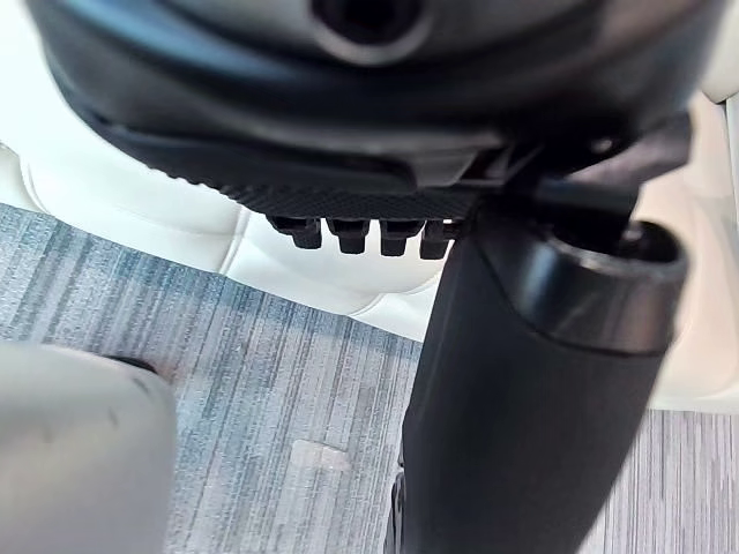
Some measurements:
<question>what's the real distance the point at 303,353 to the point at 201,483
In mm, please. Tell me briefly.</question>
<answer>Roughly 260 mm.</answer>
<question>Can you tell how far the point at 201,311 is from the camera? In mm, please. Tell me briefly.</question>
<answer>Looks like 605 mm.</answer>
<question>For the log: distance between the point at 583,525 and the point at 201,311? In mm, please. Tell me briefly.</question>
<answer>Around 653 mm, point to point.</answer>
<question>What distance separates the point at 583,525 from the camera? In mm, please. Tell me briefly.</question>
<answer>56 mm or so.</answer>
<question>Is the point at 387,311 or the point at 201,483 the nearer one? Tell me briefly.</question>
<answer>Looks like the point at 387,311.</answer>
<question>In terms of distance to the camera, which is greater: the point at 140,272 or the point at 456,350? Tell me briefly.</question>
<answer>It would be the point at 140,272.</answer>
<question>Q: distance between the point at 456,350 and the point at 387,311? In mm, please. Tell me briefly.</question>
<answer>Close to 418 mm.</answer>
<question>Give the depth of the point at 303,353 relative to the camera. In mm, please. Tell me briefly.</question>
<answer>Estimated at 663 mm.</answer>
